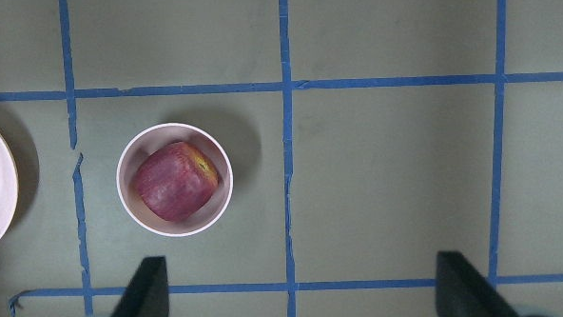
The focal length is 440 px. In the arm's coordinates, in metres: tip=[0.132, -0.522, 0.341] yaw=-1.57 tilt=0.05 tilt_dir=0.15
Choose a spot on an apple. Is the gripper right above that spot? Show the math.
Apple: at (176, 179)
Going straight down, the gripper lands at: (282, 138)
Offset right in the image ≈ -0.111 m
Offset up in the image ≈ -0.033 m
Image right, in the arm's axes = (cos(yaw), sin(yaw)) = (cos(-1.57), sin(-1.57)) = (0.001, -1.000)
Image up, in the arm's axes = (-sin(yaw), cos(yaw)) = (1.000, 0.001)
Move = offset right · image right + offset up · image up = -0.111 · (0.001, -1.000) + (-0.033) · (1.000, 0.001) = (-0.033, 0.111) m
Target = tip + move = (0.132, -0.522) + (-0.033, 0.111) = (0.099, -0.411) m
Distance to move = √((-0.033)² + 0.111²) = 0.116 m
Lined up (within 0.02 m)? 0.116 ≥ 0.02, so no
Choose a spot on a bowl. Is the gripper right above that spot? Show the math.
Bowl: at (164, 134)
Going straight down, the gripper lands at: (282, 138)
Offset right in the image ≈ -0.130 m
Offset up in the image ≈ 0.010 m
Image right, in the arm's axes = (cos(yaw), sin(yaw)) = (cos(-1.57), sin(-1.57)) = (0.001, -1.000)
Image up, in the arm's axes = (-sin(yaw), cos(yaw)) = (1.000, 0.001)
Move = offset right · image right + offset up · image up = -0.130 · (0.001, -1.000) + 0.010 · (1.000, 0.001) = (0.010, 0.130) m
Target = tip + move = (0.132, -0.522) + (0.010, 0.130) = (0.142, -0.392) m
Distance to move = √(0.010² + 0.130²) = 0.130 m
Lined up (within 0.02 m)? 0.130 ≥ 0.02, so no
